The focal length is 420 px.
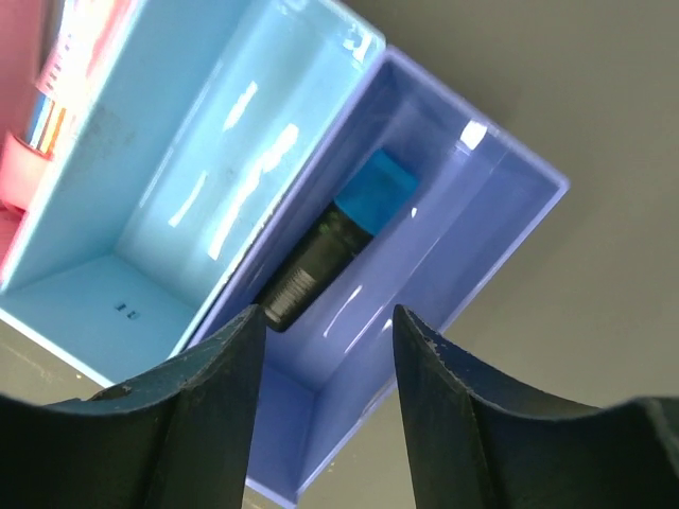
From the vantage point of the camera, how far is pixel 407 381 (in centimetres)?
12.1

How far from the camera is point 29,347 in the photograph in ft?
0.853

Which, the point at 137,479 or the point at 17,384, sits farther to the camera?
the point at 17,384

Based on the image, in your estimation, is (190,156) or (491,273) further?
(190,156)

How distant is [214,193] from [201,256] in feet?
0.117

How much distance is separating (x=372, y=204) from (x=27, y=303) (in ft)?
0.504

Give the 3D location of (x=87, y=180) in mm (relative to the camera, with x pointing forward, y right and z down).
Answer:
(168, -103, -32)

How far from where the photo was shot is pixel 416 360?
0.109m

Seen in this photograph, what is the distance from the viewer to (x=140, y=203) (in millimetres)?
221

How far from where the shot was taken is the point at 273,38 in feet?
0.634

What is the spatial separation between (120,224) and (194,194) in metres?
0.043

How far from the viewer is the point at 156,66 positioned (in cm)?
16.0

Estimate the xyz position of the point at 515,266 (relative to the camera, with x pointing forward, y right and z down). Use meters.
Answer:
(0.212, 0.090, 0.004)

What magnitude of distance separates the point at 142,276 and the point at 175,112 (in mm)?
92

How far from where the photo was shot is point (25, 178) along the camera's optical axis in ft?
0.600

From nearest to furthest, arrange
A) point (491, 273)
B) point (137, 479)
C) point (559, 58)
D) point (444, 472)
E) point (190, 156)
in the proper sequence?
point (137, 479)
point (444, 472)
point (491, 273)
point (559, 58)
point (190, 156)

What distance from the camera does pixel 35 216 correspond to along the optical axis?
0.156 meters

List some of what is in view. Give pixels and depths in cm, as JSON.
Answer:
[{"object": "light blue bin", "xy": [160, 212], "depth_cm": 22.3}, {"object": "blue-capped marker", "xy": [330, 249], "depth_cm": 20.0}, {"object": "purple bin", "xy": [483, 256], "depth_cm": 15.5}]
